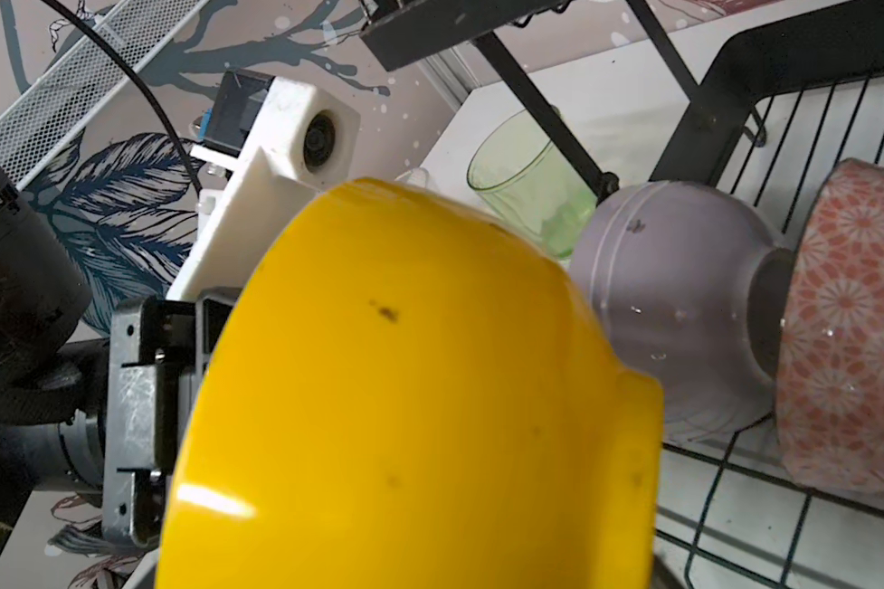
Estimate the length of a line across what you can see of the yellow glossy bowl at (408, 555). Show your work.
True size: about 6.6 cm
Edges: (175, 474), (653, 511)
Size in the image = sqrt((653 - 175)^2 + (511 - 474)^2) = 479 px
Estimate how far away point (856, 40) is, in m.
0.348
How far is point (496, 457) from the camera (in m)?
0.081
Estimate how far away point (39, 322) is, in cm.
21.4
